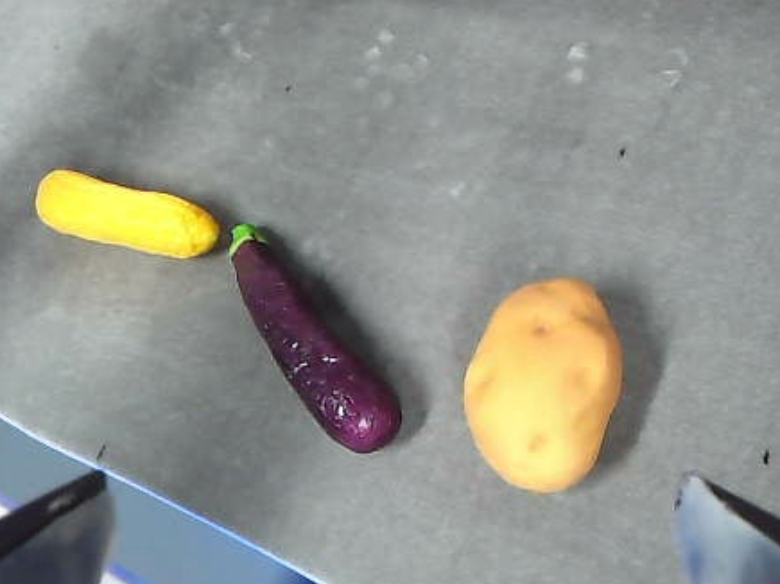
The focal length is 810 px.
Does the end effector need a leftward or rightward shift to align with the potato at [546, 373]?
right

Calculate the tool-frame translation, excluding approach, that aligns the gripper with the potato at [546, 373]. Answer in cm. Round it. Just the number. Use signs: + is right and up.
[6, -6]

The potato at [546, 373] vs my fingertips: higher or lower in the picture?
higher

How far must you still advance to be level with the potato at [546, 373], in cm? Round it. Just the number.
18

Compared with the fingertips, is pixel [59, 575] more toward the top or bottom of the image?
bottom

